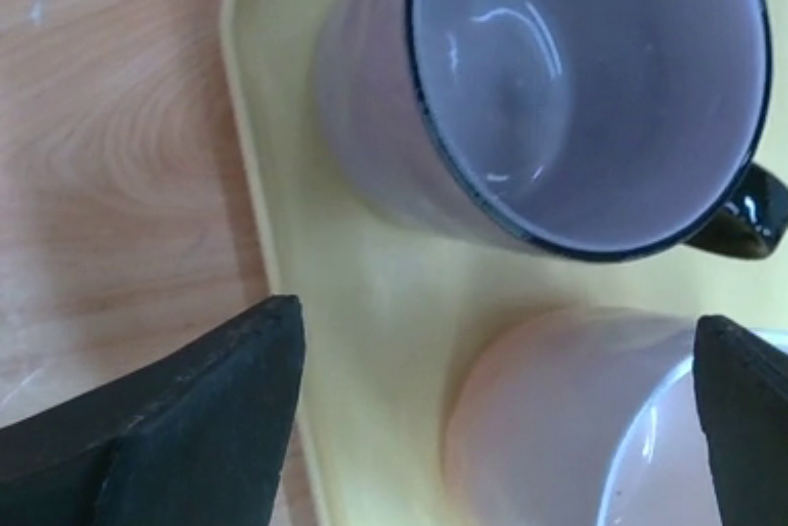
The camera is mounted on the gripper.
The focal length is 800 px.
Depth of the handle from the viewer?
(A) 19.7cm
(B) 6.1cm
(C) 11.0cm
A

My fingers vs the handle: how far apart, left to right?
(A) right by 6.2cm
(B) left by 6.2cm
A

